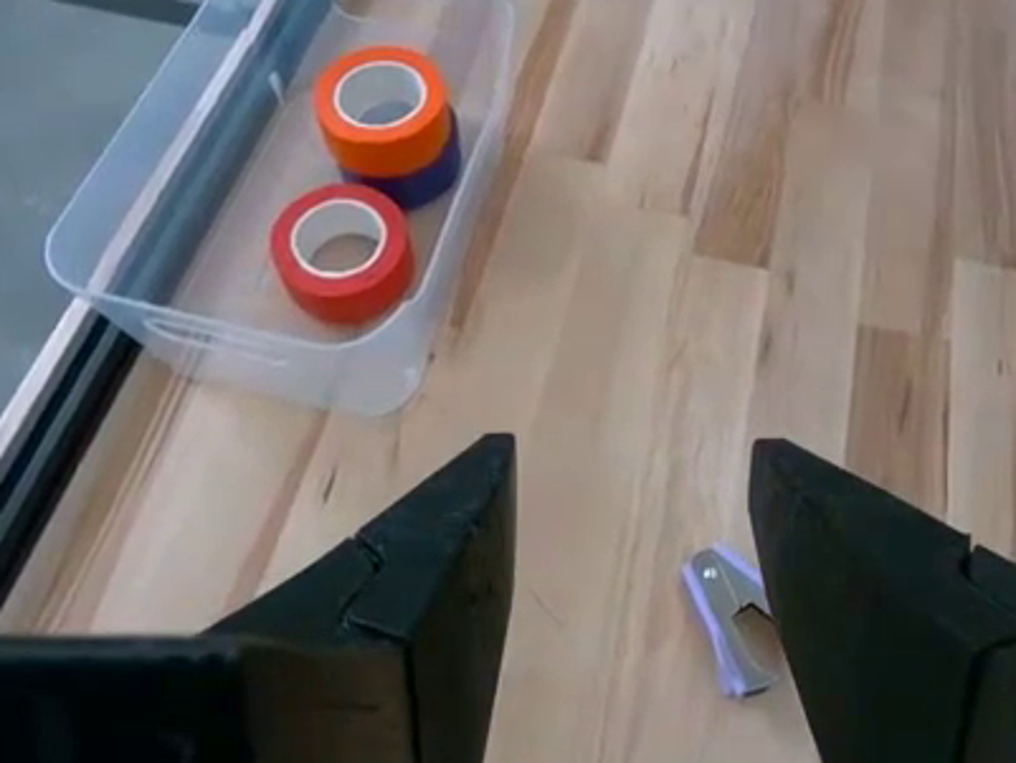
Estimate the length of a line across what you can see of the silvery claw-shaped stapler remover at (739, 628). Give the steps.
Actual size ≈ 5.4 cm
Edges: (711, 549), (761, 688)
Apparent size = sqrt((761 - 711)^2 + (688 - 549)^2) = 148 px
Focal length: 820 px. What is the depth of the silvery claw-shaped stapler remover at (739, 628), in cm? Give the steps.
Depth = focal length * actual size / apparent size = 820 * 5.4 / 148 = 29.9 cm
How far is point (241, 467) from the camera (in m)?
0.352
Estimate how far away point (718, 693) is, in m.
0.314
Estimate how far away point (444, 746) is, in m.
0.067
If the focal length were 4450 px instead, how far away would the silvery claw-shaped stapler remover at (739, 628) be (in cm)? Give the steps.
Depth = focal length * actual size / apparent size = 4450 * 5.4 / 148 = 162.4 cm
